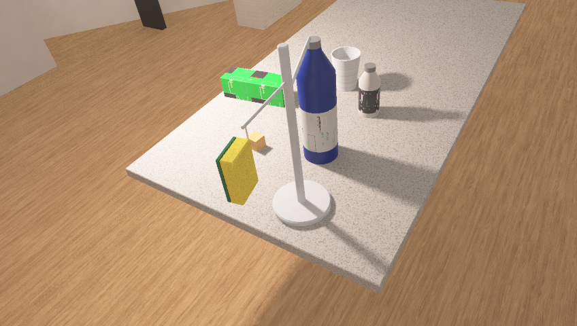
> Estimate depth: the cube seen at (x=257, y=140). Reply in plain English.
Somewhere near 106.3 cm.
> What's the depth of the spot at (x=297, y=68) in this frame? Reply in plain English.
The depth is 74.6 cm.
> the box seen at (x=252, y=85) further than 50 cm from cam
Yes
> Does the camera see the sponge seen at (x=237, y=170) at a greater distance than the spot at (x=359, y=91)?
No
